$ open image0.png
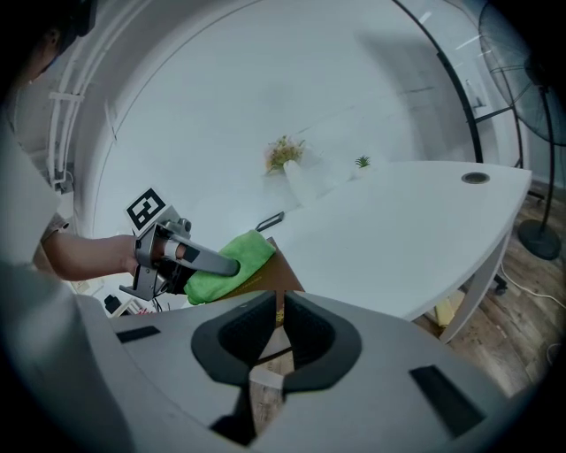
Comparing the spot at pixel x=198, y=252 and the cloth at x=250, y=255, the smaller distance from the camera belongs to the spot at pixel x=198, y=252.
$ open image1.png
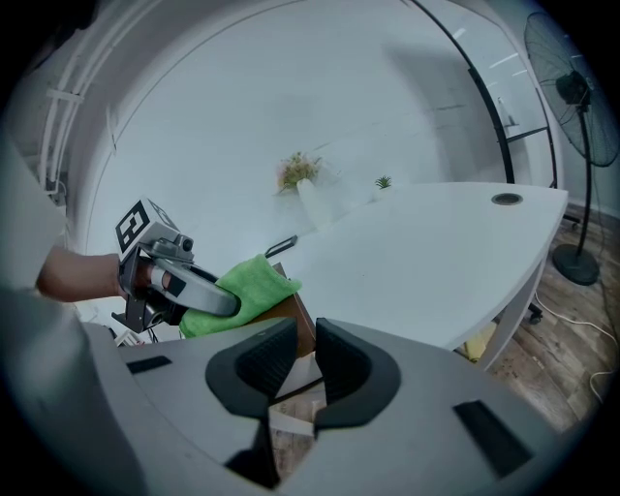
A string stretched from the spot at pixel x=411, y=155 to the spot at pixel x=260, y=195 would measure 28.7 inches.
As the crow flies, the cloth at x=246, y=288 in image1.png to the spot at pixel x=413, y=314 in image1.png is 6.7 inches.
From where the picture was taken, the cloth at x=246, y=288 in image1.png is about 5.7 inches away.
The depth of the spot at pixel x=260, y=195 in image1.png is 24.3 inches.
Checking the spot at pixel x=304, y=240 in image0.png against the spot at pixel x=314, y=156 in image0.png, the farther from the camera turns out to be the spot at pixel x=314, y=156 in image0.png.
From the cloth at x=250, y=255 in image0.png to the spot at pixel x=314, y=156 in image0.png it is 22.2 inches.
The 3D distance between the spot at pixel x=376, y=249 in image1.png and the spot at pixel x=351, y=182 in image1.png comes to 17.5 inches.
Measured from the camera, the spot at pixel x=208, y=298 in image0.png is 6.2 inches away.
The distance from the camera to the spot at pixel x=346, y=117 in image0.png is 19.3 inches.
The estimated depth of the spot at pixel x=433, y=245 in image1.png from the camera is 7.1 inches.
